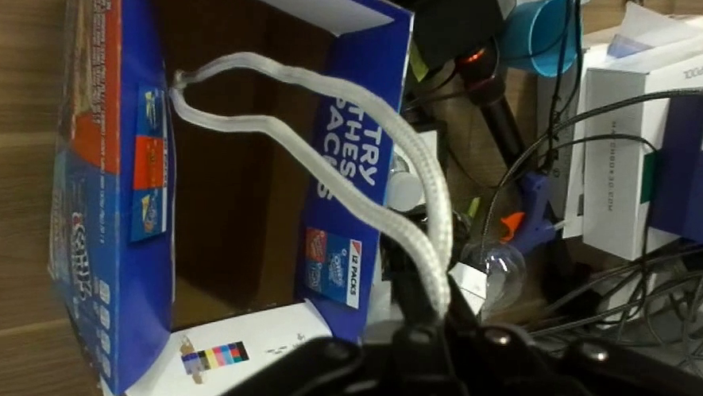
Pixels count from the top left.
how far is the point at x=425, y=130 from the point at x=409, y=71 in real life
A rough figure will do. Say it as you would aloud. seven centimetres
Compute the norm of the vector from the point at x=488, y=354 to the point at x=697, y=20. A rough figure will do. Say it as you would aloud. seventy-seven centimetres
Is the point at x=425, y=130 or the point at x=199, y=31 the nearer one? the point at x=199, y=31
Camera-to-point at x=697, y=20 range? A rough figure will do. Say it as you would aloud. seventy-four centimetres
